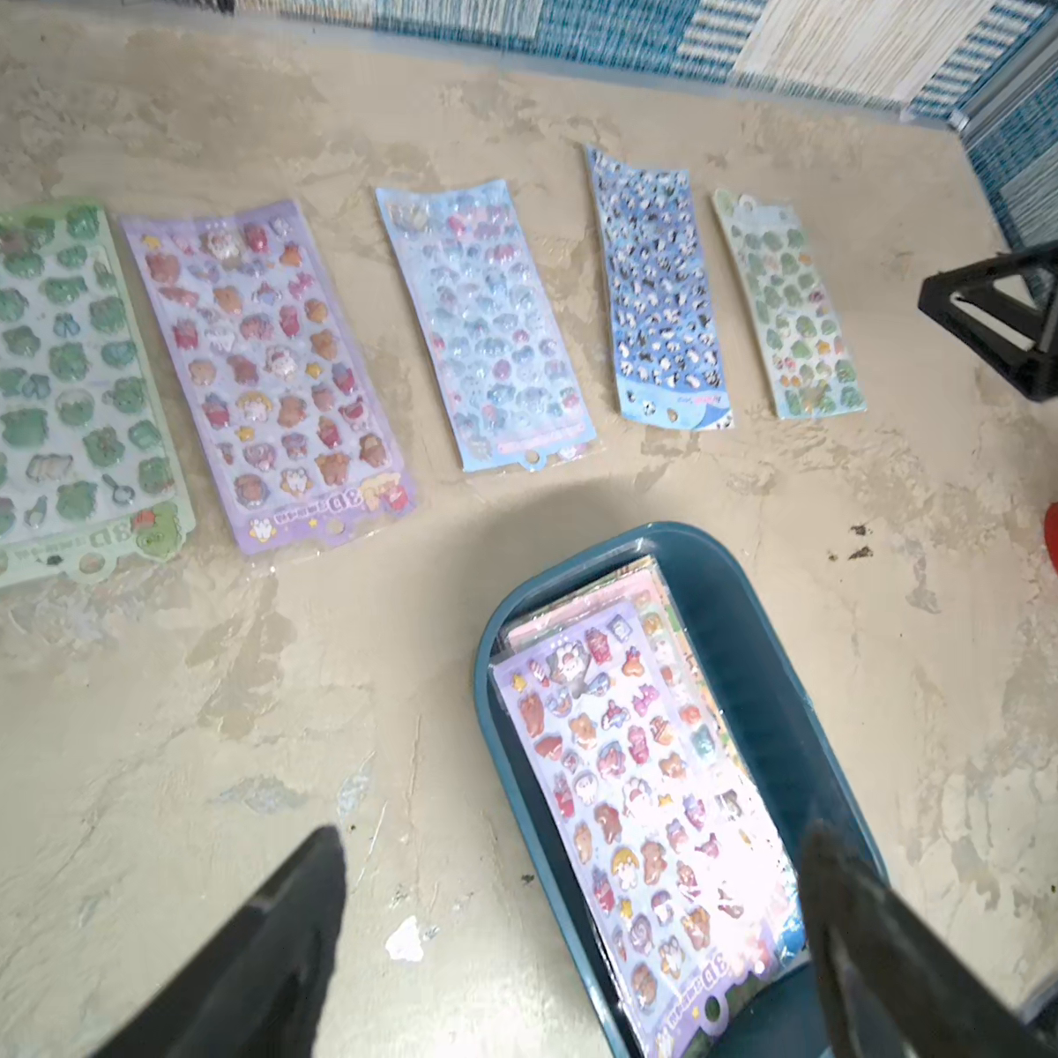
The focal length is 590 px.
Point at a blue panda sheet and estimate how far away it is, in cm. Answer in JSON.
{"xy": [666, 358], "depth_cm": 43.6}
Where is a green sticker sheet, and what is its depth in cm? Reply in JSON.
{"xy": [48, 446], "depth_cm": 28.9}
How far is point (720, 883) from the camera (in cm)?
31.0
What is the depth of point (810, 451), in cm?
46.2
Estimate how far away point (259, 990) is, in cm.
6.9
